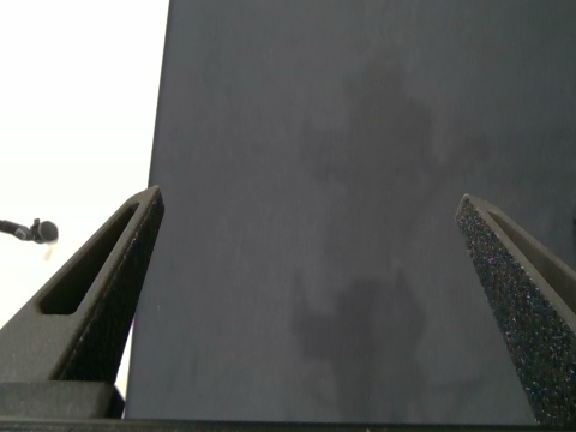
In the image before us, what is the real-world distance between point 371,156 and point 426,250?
11.3 centimetres

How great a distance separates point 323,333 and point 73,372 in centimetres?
35.8

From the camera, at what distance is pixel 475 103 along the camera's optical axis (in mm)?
406

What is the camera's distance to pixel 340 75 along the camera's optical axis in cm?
44.1

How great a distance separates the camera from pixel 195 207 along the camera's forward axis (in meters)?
0.46

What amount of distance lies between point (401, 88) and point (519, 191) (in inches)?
6.27

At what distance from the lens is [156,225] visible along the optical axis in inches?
4.55

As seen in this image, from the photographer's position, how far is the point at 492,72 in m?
0.41

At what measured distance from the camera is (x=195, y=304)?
0.44m

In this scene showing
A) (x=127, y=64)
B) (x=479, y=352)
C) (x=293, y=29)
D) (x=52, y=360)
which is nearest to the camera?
(x=52, y=360)

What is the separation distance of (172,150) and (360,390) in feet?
1.12

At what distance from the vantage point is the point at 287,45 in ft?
1.51

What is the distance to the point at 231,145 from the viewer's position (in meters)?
0.46

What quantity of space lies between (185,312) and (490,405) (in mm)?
321

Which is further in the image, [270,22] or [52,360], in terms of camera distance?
[270,22]

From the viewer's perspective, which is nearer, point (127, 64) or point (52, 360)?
point (52, 360)

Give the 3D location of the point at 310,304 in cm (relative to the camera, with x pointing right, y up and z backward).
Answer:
(2.3, -9.3, -41.3)

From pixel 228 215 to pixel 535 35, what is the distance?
1.230 ft

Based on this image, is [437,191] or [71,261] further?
[437,191]

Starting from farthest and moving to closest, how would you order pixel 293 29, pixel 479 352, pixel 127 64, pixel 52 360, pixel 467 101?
1. pixel 127 64
2. pixel 293 29
3. pixel 467 101
4. pixel 479 352
5. pixel 52 360

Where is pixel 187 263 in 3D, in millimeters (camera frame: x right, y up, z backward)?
(-116, -55, -447)

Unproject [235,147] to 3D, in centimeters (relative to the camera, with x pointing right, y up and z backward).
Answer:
(-6.1, 8.1, -45.5)

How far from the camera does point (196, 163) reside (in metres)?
0.46
